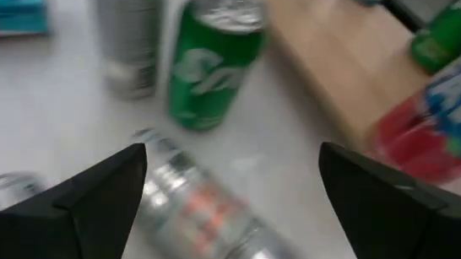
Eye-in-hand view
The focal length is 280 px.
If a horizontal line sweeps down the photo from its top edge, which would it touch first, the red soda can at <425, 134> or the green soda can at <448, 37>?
the green soda can
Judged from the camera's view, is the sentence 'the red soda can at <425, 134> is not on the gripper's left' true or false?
true
